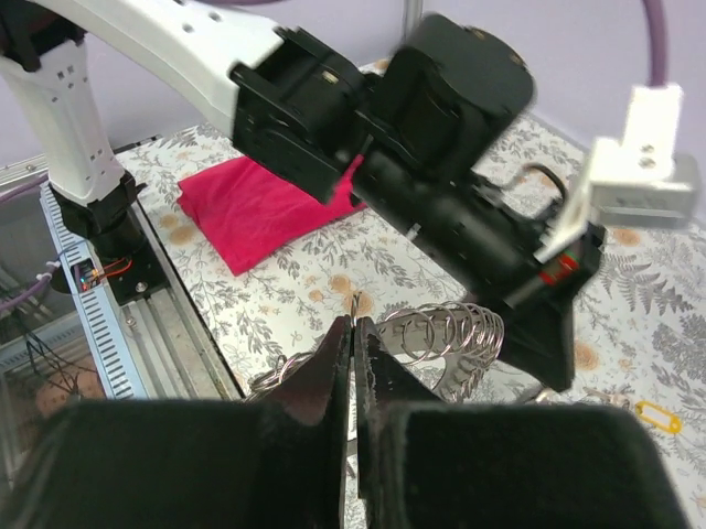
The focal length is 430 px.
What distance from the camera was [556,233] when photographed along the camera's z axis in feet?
0.76

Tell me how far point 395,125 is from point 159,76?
0.15 m

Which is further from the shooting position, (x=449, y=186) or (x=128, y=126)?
(x=128, y=126)

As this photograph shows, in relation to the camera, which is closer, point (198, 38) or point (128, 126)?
point (198, 38)

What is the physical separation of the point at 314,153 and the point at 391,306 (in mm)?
361

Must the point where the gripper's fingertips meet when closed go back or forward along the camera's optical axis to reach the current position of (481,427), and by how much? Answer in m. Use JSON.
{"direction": "back", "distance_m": 0.116}

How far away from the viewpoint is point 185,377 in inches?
20.29

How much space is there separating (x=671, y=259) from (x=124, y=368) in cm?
76.5

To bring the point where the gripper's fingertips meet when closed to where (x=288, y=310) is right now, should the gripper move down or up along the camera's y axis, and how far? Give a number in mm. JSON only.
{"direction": "down", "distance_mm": 35}

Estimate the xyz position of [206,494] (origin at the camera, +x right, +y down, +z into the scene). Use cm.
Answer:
(-1.1, 1.6, 3.0)

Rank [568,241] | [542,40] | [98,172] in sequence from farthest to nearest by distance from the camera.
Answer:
[542,40]
[98,172]
[568,241]

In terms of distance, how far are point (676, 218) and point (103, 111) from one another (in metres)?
0.88

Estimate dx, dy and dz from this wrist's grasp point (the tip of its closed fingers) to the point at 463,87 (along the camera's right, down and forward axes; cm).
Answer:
(4.9, -10.1, 4.5)

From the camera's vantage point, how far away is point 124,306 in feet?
1.88

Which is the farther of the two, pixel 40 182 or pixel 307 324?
pixel 40 182

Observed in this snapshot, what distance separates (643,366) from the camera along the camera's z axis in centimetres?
52.6

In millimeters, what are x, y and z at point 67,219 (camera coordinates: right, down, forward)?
(-359, -62, 531)

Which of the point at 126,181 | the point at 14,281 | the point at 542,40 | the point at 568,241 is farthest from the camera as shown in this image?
the point at 542,40

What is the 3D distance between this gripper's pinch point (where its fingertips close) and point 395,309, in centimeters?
43.1

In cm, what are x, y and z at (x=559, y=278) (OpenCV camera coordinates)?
(10.8, 0.5, 22.8)

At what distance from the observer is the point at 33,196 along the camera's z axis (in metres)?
0.73

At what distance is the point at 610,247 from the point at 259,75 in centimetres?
59.6

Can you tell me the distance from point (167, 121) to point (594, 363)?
2.789 ft

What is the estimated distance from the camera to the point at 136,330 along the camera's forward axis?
554 millimetres

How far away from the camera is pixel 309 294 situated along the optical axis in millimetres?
587

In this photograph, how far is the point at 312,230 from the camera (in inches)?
25.79

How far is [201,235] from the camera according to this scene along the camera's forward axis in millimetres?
650
